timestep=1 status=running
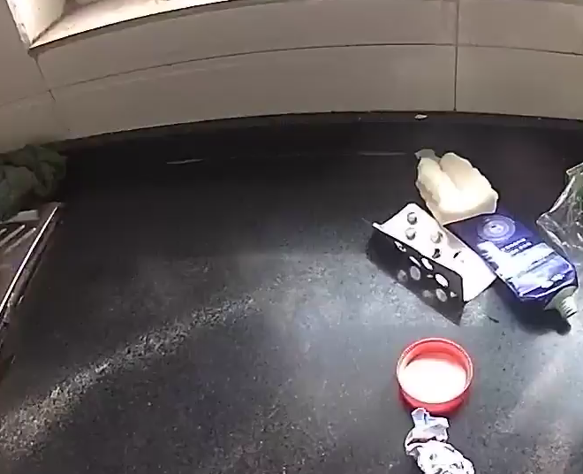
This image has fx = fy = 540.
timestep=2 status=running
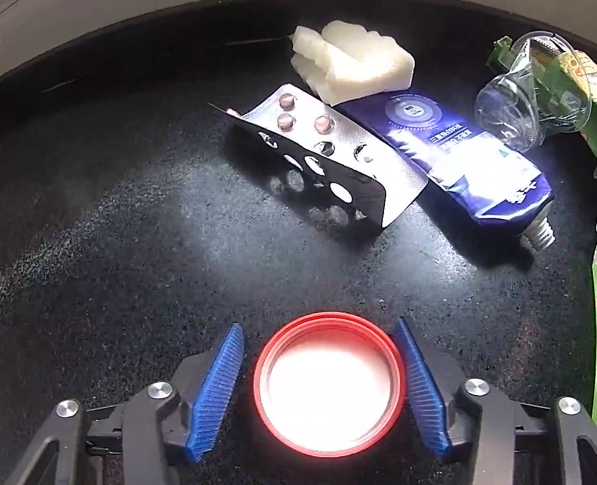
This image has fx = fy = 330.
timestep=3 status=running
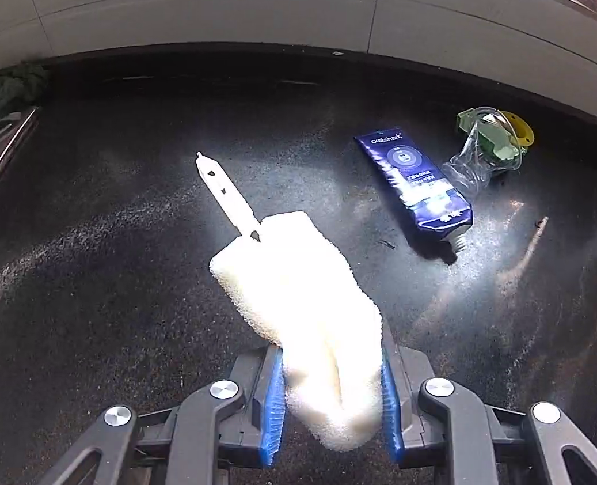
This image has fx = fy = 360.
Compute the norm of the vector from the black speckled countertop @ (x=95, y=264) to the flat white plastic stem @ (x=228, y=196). 19.7 cm
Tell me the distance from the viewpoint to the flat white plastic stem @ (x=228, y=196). 13.7 cm
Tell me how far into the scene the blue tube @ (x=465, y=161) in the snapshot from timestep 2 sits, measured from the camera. 14.0 cm
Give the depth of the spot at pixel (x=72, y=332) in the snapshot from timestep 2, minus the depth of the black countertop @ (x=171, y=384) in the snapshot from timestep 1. -27.0 cm
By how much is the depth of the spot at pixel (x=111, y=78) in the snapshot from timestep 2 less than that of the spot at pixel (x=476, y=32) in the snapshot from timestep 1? 20.0 cm
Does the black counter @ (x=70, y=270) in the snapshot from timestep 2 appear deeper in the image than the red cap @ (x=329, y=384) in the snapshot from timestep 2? yes
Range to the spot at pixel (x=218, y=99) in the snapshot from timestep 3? 36.1 cm
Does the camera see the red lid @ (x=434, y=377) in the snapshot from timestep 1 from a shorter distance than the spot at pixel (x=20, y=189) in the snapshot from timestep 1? yes
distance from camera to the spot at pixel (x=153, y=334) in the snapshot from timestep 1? 43.9 cm
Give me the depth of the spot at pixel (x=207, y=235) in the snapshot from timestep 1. 50.6 cm
